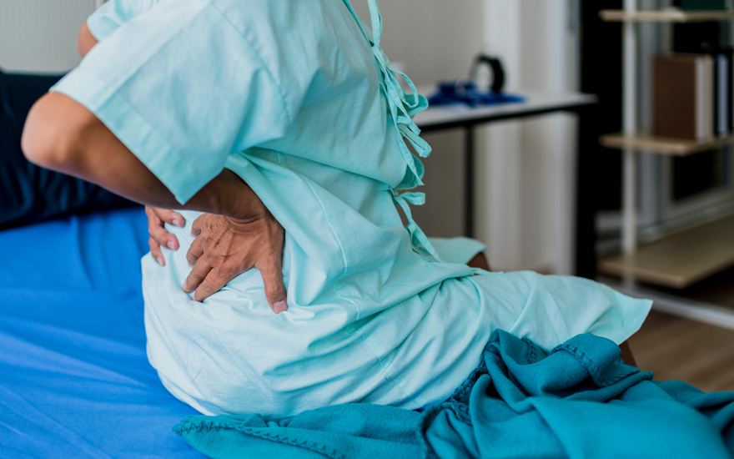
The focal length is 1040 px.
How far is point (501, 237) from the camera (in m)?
3.85
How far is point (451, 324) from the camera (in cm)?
146.8
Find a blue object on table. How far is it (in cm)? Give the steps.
Pixel: (470, 95)
Edge pixels: (429, 97), (525, 99)
Apparent size = √((525 - 429)² + (99 - 97)²) = 96 px
True size ≈ 28.2 cm
Distance from the camera = focal length · true size / apparent size = 1040 · 28.2 / 96 = 305.5 cm
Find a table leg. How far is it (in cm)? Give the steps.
Pixel: (469, 181)
Edge pixels: (469, 126), (469, 237)
Apparent size = 237 - 126 = 111 px
True size ≈ 37.3 cm
Distance from the camera = focal length · true size / apparent size = 1040 · 37.3 / 111 = 349.5 cm
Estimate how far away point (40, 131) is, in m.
1.15
